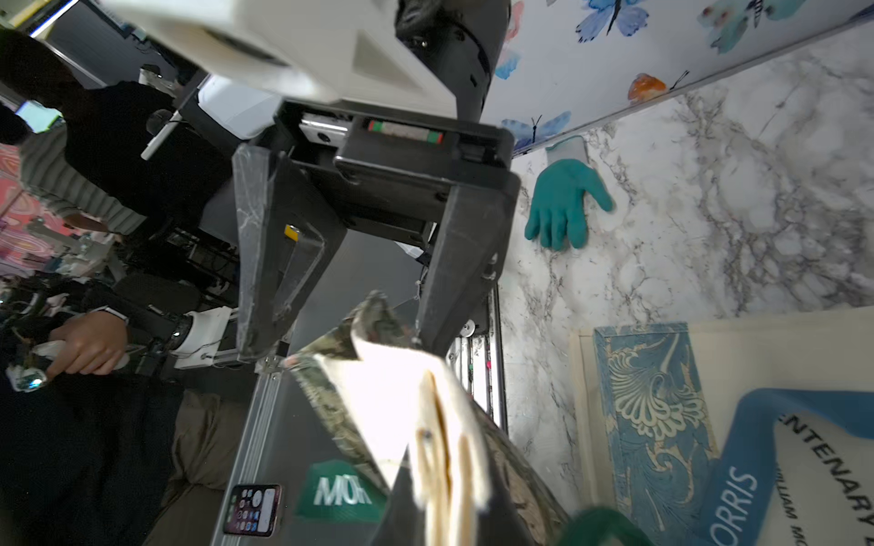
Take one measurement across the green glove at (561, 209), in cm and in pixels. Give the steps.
True size ≈ 14.3 cm
Endpoints: (540, 237), (593, 169)
Apparent size = √((593 - 540)² + (237 - 169)²) = 86 px
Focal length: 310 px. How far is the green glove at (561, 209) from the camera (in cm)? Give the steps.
Depth = focal length · true size / apparent size = 310 · 14.3 / 86 = 51.5 cm
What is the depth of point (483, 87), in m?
0.135
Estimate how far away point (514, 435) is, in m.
0.419
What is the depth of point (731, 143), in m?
0.442
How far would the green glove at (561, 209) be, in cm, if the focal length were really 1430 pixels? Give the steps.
Depth = focal length · true size / apparent size = 1430 · 14.3 / 86 = 237.8 cm
